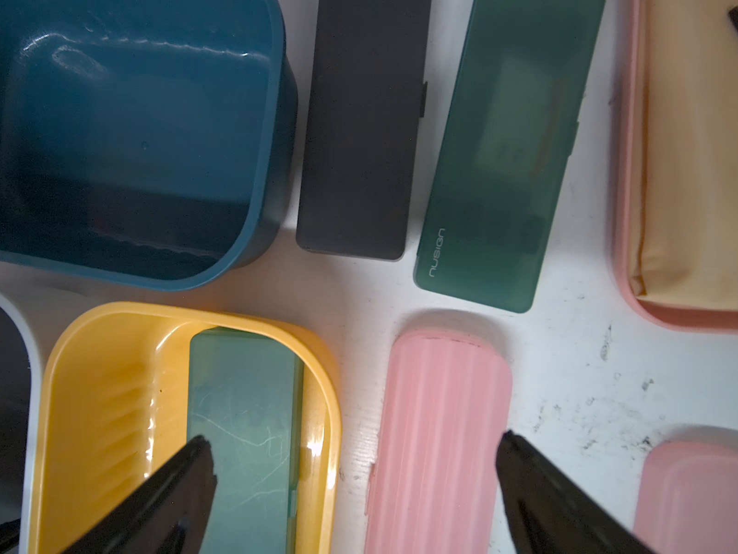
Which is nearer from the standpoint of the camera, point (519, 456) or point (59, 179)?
point (519, 456)

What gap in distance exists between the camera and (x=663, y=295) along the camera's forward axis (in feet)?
0.602

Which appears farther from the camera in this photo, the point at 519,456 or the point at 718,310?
the point at 718,310

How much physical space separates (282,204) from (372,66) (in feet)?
0.309

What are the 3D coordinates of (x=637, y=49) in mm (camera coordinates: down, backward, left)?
(-123, -187, -156)

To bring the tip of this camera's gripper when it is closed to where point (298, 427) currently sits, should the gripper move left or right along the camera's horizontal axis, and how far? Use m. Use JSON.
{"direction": "left", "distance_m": 0.042}

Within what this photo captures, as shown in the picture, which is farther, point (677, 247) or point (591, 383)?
point (591, 383)

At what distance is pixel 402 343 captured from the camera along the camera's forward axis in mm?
202

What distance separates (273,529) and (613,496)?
8.58 inches

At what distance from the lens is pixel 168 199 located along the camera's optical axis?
214 mm

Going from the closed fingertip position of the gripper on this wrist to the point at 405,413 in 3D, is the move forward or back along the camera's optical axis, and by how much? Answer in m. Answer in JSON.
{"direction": "forward", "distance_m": 0.105}

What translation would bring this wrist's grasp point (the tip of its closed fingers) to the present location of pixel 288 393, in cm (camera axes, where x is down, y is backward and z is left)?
(1.7, -9.3, 4.6)

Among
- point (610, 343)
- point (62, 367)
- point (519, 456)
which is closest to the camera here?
point (519, 456)

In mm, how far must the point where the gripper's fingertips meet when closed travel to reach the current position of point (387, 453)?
122

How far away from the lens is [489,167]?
7.21 inches

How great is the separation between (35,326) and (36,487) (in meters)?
0.078

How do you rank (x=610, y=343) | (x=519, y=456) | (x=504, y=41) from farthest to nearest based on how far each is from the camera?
(x=610, y=343) → (x=504, y=41) → (x=519, y=456)

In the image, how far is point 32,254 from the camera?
160 millimetres

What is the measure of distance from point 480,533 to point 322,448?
0.362ft

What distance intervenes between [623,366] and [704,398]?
49 millimetres

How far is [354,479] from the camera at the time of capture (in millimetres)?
219

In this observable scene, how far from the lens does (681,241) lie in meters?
0.184

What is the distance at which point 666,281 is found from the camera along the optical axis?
18.4 centimetres

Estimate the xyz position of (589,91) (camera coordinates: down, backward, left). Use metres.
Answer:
(-0.109, -0.201, -0.138)

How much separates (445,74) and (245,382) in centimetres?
22.4

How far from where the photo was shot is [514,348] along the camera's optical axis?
0.688ft

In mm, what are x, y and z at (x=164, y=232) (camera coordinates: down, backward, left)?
(-30, -215, 146)
